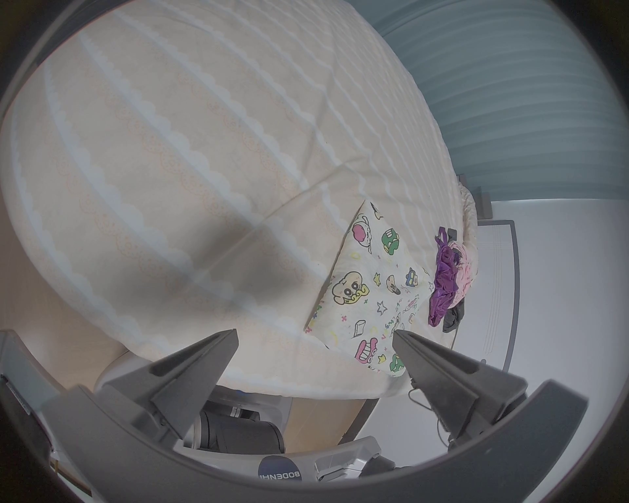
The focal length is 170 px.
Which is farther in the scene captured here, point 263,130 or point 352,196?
point 352,196

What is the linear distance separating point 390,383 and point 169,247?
545mm

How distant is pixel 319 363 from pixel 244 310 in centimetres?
14.1

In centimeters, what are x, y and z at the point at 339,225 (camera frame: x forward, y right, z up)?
(23.3, 3.5, 3.7)

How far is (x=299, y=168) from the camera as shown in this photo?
0.640 ft

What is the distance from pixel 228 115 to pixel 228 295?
188 mm

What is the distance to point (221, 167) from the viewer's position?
0.142m

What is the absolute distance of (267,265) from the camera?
0.565 ft

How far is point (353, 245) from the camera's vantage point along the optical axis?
22.0cm

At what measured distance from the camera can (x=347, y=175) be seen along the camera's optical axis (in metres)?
0.245

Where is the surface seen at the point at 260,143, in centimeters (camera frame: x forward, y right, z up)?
(16.5, -6.0, 12.0)

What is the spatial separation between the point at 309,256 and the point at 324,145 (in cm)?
16.0

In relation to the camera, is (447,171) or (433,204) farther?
(447,171)

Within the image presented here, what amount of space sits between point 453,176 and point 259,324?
4.451 ft

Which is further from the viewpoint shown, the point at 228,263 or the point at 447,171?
the point at 447,171

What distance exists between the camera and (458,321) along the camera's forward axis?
677mm

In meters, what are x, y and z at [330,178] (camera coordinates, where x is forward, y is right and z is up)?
(0.222, 0.022, 0.101)

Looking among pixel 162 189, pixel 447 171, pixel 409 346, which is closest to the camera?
pixel 409 346

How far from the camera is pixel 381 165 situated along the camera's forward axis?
0.305 m

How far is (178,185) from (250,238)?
0.278ft

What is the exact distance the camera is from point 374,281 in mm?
229

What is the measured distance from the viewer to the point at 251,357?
160 millimetres

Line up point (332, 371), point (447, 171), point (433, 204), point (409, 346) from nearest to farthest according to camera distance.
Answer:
point (409, 346)
point (332, 371)
point (433, 204)
point (447, 171)
